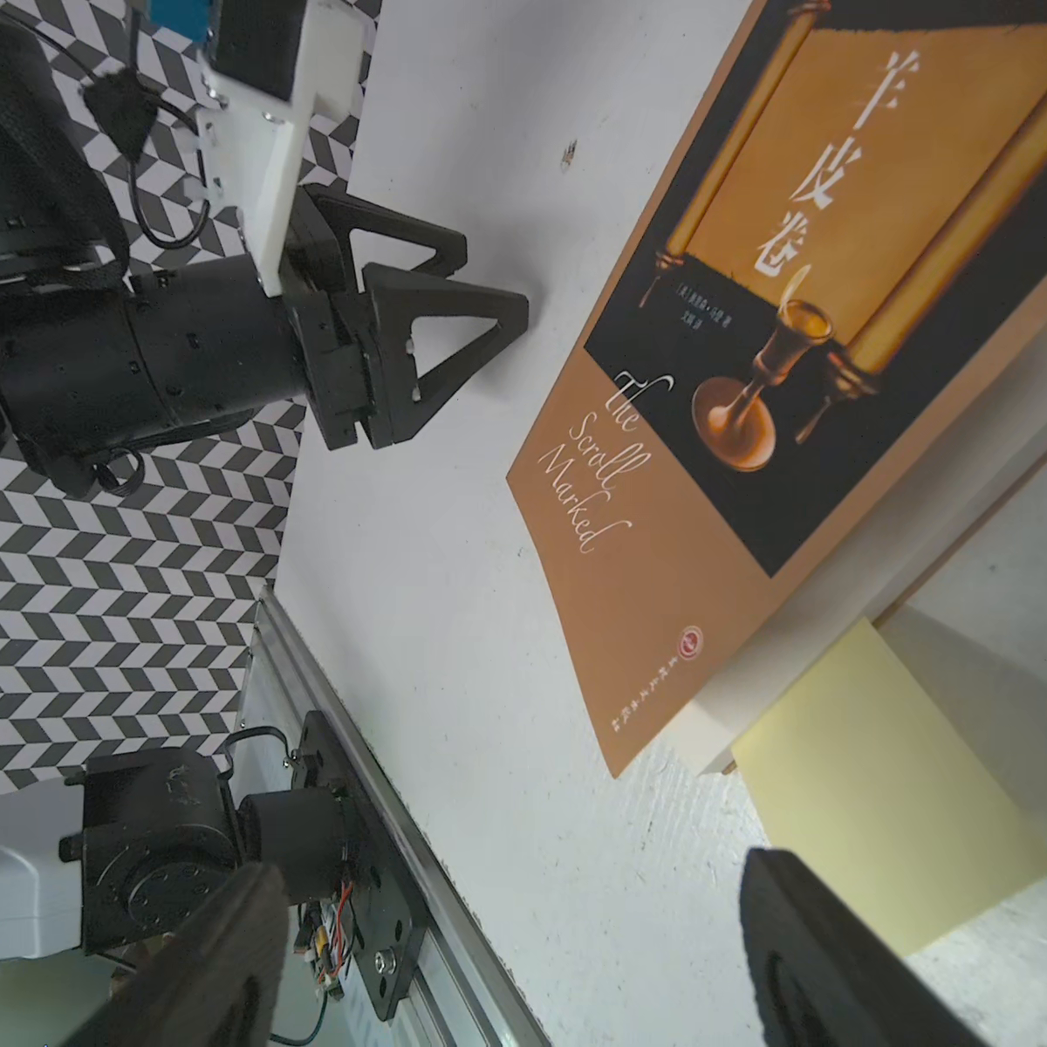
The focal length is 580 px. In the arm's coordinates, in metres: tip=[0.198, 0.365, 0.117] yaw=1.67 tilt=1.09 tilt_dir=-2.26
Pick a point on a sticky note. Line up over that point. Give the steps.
Sticky note: pixel (874, 790)
Spot straight below the gripper: (453, 871)
Gap right in the image ≈ 0.025 m
Gap up in the image ≈ 0.005 m
Image right, in the arm's axes = (cos(yaw), sin(yaw)) = (cos(1.67), sin(1.67)) = (-0.099, 0.995)
Image up, in the arm's axes = (-sin(yaw), cos(yaw)) = (-0.995, -0.099)
Move = gap right × image right + gap up × image up = 0.025 × (-0.099, 0.995) + 0.005 × (-0.995, -0.099) = (-0.007, 0.024) m
New position = tip + move = (0.198, 0.365) + (-0.007, 0.024) = (0.191, 0.389) m
Distance to move = √((-0.007)² + 0.024²) = 0.025 m
Lined up to begin with (within 0.02 m)? 0.025 ≥ 0.02, so no
